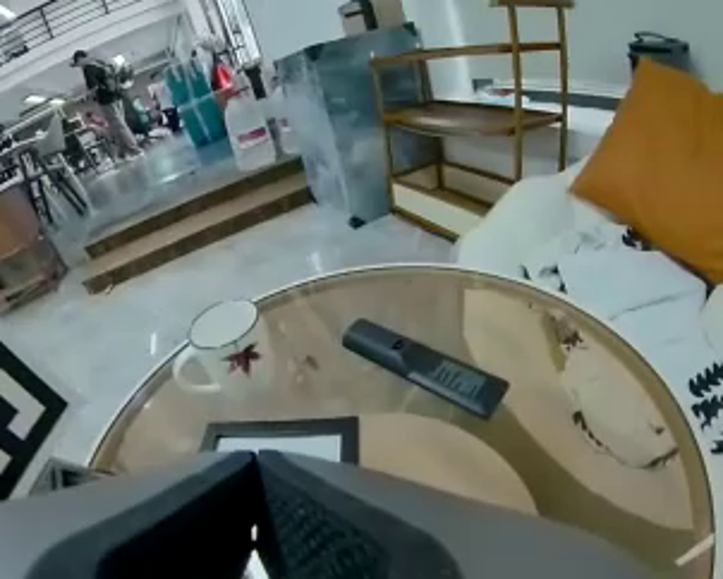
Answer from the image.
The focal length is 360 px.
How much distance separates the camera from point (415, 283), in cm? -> approx. 52.2 cm
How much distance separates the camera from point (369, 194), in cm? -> approx. 160.2 cm
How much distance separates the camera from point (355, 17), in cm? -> approx. 150.5 cm
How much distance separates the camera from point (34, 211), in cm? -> approx. 174.8 cm
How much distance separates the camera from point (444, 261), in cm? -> approx. 131.7 cm
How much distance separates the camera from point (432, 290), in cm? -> approx. 51.2 cm
